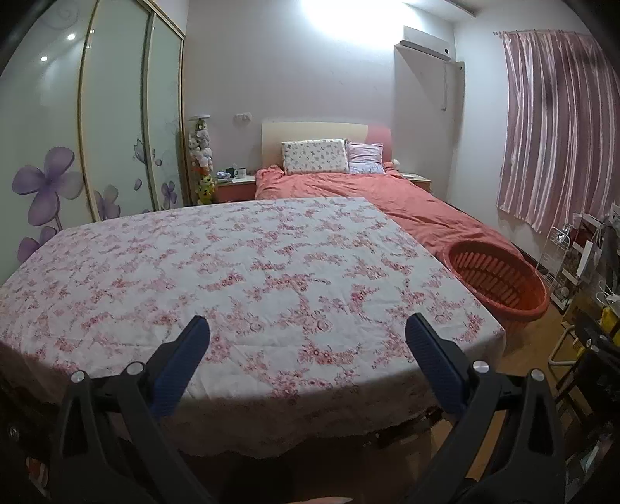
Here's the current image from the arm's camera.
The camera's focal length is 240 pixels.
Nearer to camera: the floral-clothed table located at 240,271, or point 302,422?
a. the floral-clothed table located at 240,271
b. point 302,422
b
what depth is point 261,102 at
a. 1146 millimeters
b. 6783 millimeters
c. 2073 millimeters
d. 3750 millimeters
c
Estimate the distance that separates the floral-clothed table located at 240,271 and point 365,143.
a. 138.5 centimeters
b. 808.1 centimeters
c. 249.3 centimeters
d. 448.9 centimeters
c
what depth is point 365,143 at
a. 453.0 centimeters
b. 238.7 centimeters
b
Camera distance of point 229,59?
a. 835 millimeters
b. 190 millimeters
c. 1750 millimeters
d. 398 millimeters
c
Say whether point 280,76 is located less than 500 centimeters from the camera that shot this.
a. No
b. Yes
b
